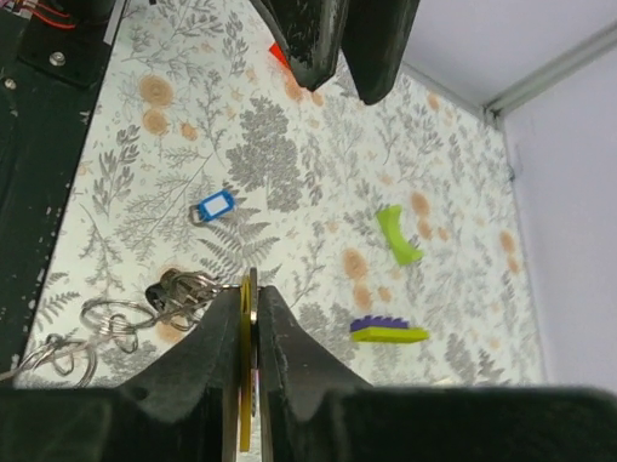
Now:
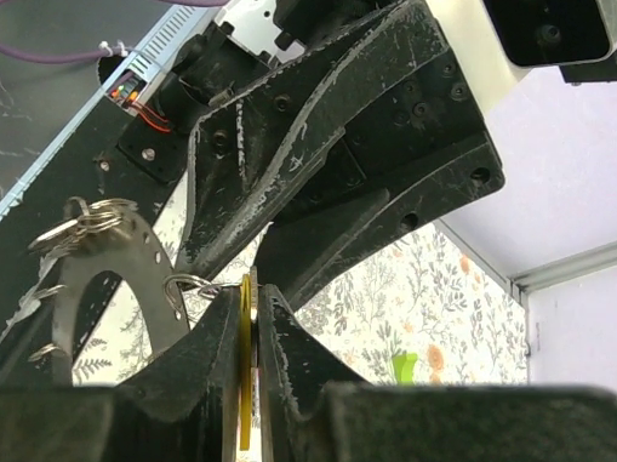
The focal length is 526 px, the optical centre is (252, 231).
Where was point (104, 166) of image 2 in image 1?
[10, 84]
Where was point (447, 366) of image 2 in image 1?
[433, 209]
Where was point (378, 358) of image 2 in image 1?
[362, 218]
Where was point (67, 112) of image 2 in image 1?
out of view
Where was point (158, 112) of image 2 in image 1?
[54, 7]
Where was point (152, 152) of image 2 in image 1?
[60, 55]
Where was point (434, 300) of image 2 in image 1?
[408, 145]
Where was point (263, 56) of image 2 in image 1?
out of view
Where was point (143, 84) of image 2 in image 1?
out of view
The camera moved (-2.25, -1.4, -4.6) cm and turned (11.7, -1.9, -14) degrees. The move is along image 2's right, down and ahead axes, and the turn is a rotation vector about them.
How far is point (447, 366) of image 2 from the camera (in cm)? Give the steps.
Same point in image 1: (433, 209)
Lens distortion: small
Corrected for the turn = (433, 209) rotated by (-11.7, 1.9, 14) degrees = (443, 365)
Shift in x = 443 - 447 = -4 px, too small to triangulate
Depth: about 78.1 cm
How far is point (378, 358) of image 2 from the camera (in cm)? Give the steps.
Same point in image 1: (362, 218)
Lens distortion: small
Corrected for the turn = (362, 218) rotated by (-11.7, 1.9, 14) degrees = (369, 356)
Shift in x = 369 - 378 = -9 px, too small to triangulate
Depth: about 69.6 cm
